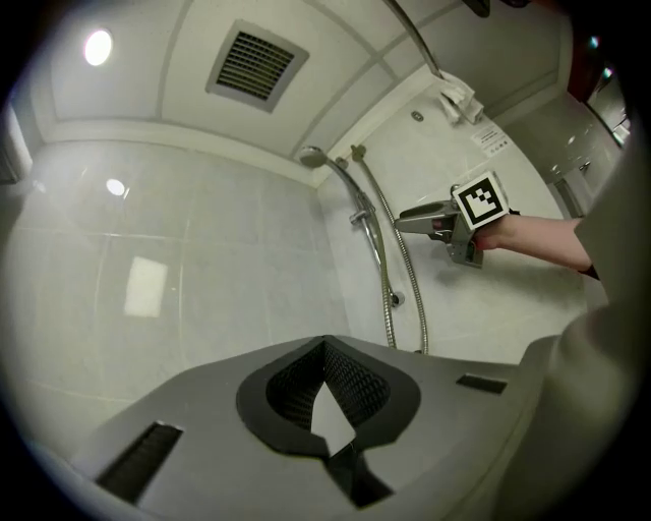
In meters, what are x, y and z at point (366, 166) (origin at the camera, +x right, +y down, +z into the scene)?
(0.172, -0.351, 0.531)

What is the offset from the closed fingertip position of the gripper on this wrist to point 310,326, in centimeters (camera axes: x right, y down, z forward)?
(-4.6, 18.3, 39.3)

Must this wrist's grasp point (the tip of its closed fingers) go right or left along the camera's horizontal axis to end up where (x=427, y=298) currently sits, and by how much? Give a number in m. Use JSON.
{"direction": "right", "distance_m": 0.300}

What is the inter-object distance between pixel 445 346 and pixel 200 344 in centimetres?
64.5

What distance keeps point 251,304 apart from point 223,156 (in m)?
0.603

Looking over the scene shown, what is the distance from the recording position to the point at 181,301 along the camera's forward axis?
0.970 ft

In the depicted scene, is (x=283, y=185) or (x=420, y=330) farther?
(x=283, y=185)

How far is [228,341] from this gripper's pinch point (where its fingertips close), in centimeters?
37.3

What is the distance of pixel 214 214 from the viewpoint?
0.427m

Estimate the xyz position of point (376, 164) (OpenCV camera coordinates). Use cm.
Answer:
(21.9, -37.2, 54.2)

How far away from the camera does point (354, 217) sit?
53.7 centimetres

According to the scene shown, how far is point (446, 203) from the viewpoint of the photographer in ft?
0.764

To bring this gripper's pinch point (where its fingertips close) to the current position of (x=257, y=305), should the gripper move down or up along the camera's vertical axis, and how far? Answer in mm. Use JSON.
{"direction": "down", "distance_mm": 88}

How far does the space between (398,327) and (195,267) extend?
0.630 meters

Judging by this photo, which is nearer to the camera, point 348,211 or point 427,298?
point 427,298

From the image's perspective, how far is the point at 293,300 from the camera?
500 mm

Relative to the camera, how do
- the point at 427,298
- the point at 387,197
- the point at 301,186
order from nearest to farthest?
the point at 427,298
the point at 387,197
the point at 301,186

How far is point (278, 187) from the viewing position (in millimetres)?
648

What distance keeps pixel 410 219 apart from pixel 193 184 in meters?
0.640

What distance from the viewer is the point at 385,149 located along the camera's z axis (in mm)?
510

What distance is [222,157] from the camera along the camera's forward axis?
1.662 ft

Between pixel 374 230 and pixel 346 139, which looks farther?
pixel 346 139

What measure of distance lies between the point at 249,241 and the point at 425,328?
1.987ft

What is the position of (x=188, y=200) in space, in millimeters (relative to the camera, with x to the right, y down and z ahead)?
(-421, -179, 382)

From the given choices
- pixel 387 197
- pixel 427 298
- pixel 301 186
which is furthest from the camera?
pixel 301 186

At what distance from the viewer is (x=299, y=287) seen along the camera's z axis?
0.535 metres

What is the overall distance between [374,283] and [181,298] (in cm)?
58.9
